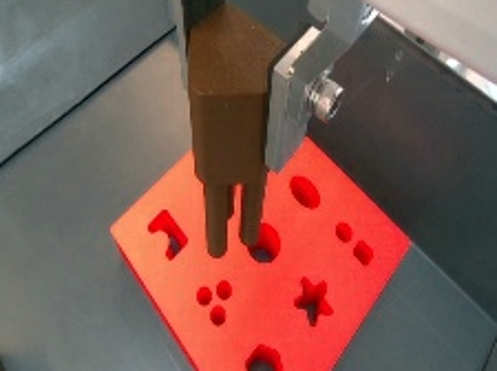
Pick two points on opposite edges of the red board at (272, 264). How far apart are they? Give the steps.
Actual size ≈ 23.0 cm
Edge pixels: (183, 350), (356, 185)
Apparent size = sqrt((356 - 183)^2 + (350 - 185)^2) = 239 px
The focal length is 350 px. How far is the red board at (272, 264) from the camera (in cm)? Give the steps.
Depth = focal length * actual size / apparent size = 350 * 23.0 / 239 = 33.7 cm
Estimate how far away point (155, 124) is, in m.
0.487
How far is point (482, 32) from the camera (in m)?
0.060
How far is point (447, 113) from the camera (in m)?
0.343
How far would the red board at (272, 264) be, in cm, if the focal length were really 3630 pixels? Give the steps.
Depth = focal length * actual size / apparent size = 3630 * 23.0 / 239 = 349.3 cm
